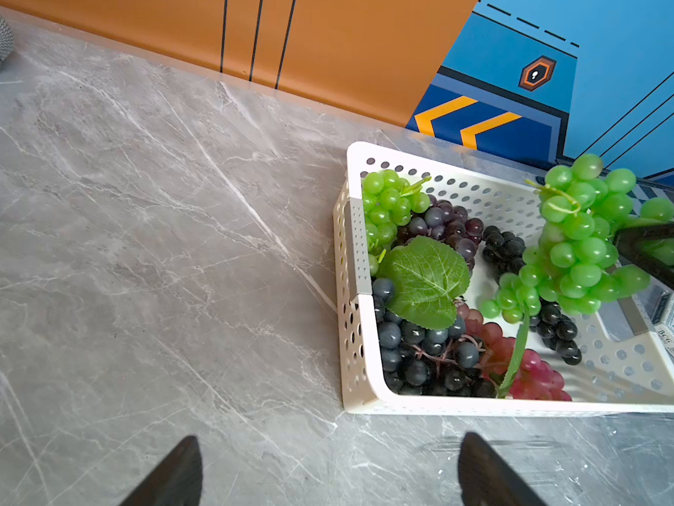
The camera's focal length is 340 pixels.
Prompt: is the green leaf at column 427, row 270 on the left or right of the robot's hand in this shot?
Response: Right.

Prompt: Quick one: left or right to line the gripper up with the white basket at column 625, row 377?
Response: Right.

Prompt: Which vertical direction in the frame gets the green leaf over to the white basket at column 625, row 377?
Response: Down.

